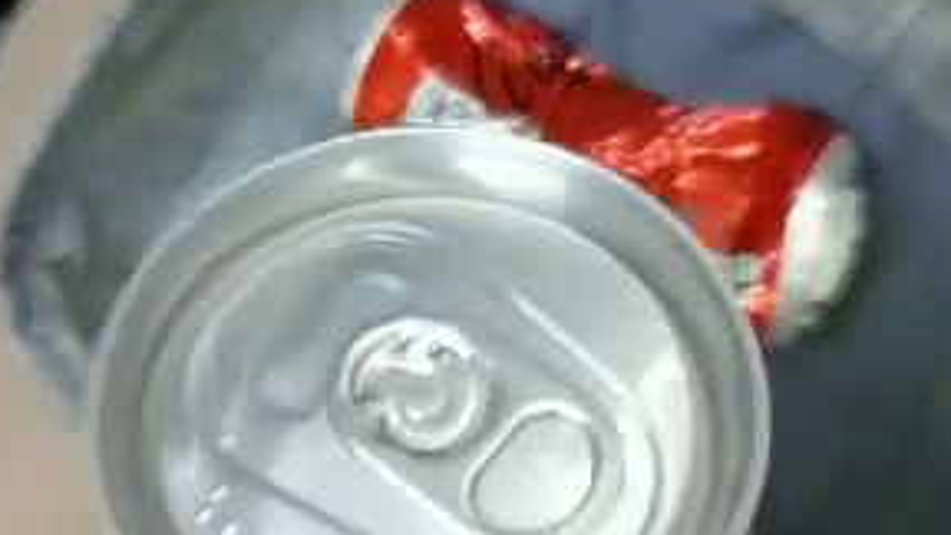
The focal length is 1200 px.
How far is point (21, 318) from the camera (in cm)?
30.6
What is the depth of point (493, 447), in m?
0.09
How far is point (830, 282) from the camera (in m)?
0.25
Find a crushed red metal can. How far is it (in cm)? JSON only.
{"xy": [761, 179], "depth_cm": 25.5}
